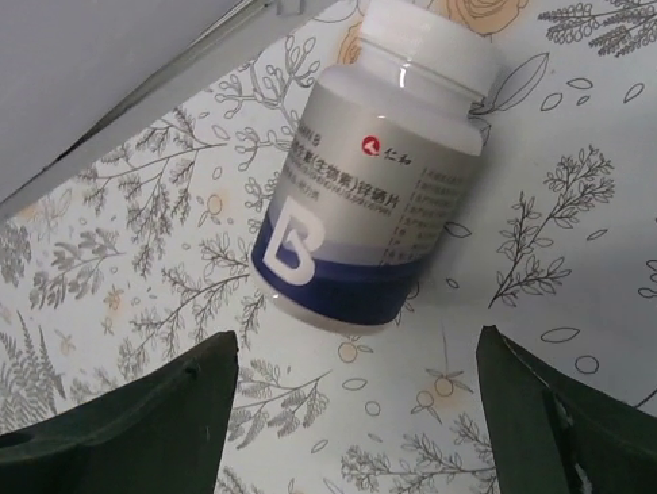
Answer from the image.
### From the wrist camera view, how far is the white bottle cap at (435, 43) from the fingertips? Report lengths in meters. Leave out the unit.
0.080

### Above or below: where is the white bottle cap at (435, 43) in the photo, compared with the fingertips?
above

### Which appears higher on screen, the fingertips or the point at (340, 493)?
the fingertips

